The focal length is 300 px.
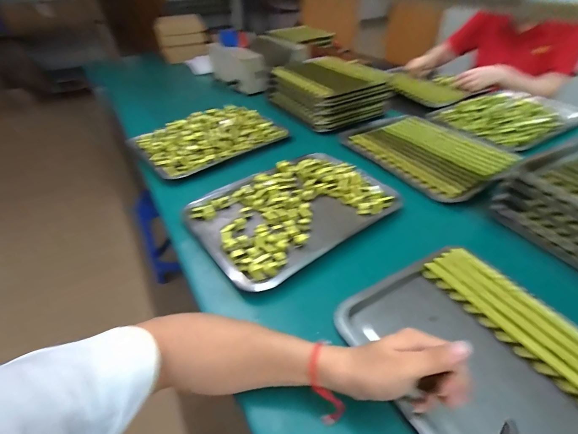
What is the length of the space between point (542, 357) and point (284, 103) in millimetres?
954

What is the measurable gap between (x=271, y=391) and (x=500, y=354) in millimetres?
304

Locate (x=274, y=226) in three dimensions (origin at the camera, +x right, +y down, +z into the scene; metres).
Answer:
(-0.028, 0.019, 0.563)

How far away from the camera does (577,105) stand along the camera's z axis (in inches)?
46.24

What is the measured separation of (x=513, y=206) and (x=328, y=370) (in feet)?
1.677

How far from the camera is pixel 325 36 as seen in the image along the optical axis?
5.565 feet

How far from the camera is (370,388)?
0.288 metres

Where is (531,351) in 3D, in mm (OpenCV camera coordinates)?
(306, 170, 379)

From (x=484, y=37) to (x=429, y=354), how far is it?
150.3 centimetres

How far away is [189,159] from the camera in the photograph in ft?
2.405

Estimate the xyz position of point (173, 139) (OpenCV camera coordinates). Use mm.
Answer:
(-300, -201, 777)

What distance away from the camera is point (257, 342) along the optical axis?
0.340 m

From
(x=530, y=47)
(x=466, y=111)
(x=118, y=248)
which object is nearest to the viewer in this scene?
(x=466, y=111)

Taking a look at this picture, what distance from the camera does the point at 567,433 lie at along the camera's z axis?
32.5 cm

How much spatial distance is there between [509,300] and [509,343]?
0.062m

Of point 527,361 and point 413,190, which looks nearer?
point 527,361

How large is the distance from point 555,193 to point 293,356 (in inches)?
19.70

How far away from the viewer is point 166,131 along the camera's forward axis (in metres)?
0.822

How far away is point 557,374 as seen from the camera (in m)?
0.359

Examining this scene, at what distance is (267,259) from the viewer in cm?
49.1

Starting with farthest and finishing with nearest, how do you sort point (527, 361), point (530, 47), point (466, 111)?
1. point (530, 47)
2. point (466, 111)
3. point (527, 361)

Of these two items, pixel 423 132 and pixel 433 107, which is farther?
pixel 433 107
